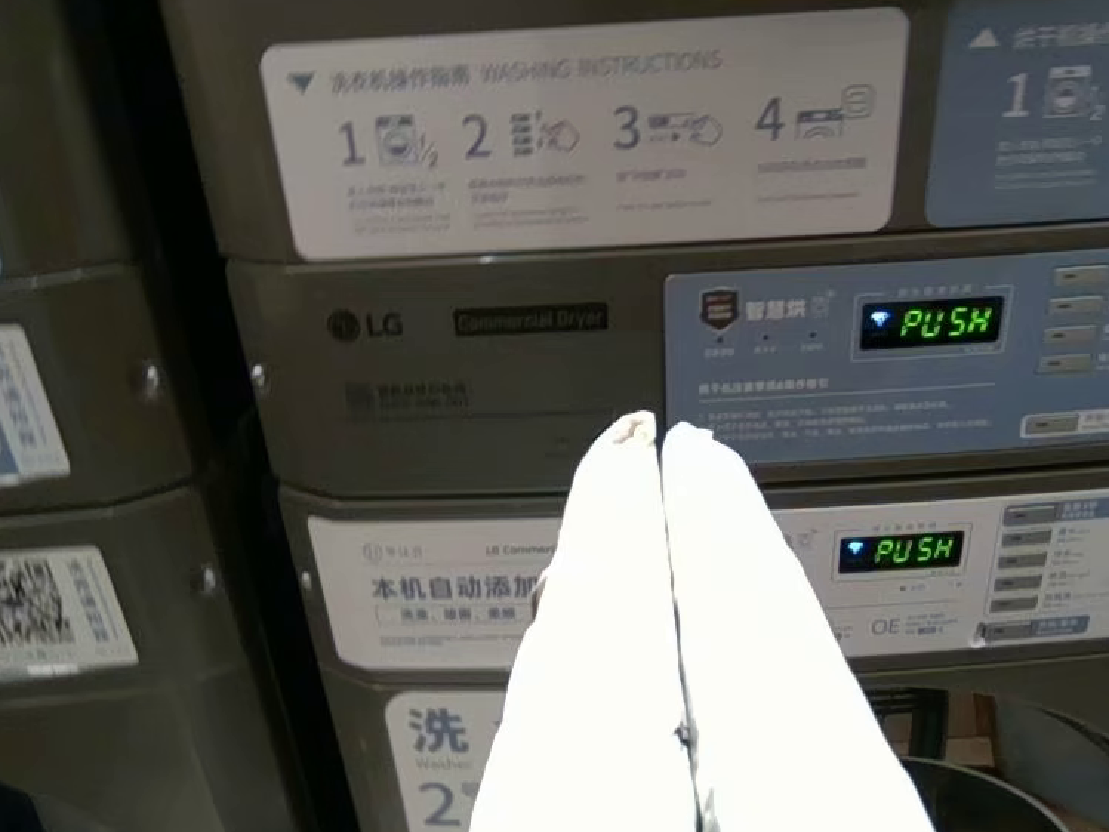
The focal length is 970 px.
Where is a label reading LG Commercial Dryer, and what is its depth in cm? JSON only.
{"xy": [696, 128], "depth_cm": 43.9}
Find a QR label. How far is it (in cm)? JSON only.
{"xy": [39, 606], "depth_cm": 58.3}
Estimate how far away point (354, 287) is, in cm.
48.0
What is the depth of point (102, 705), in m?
0.62
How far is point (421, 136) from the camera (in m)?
0.44
